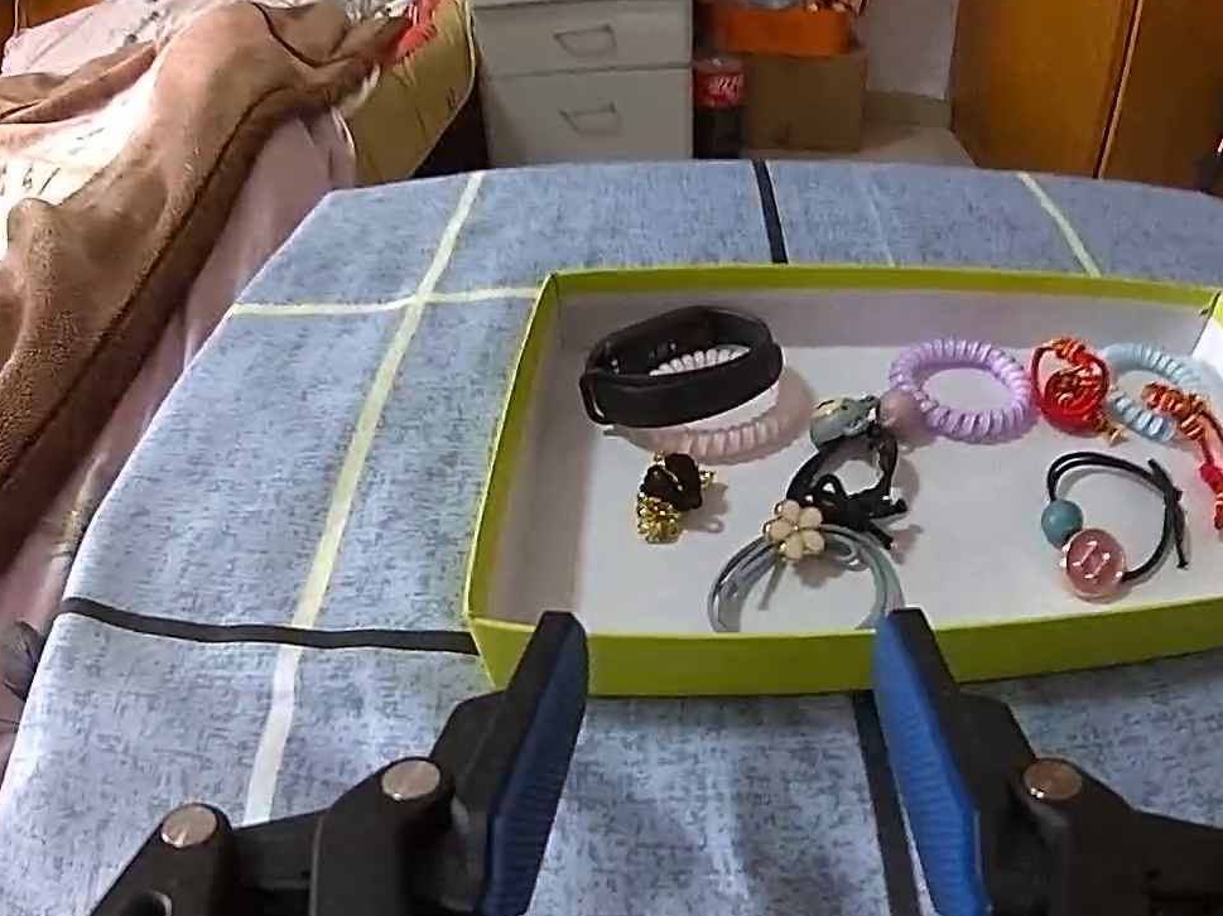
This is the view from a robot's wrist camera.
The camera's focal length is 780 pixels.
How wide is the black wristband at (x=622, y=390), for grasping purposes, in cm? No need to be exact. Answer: About 7 cm.
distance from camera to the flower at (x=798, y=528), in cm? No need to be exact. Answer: About 21 cm.
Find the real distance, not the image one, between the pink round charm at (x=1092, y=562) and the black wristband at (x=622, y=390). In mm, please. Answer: About 150 mm.
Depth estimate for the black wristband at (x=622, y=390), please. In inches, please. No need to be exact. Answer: About 9 in.
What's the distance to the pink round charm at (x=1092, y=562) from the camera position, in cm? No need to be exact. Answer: About 21 cm.
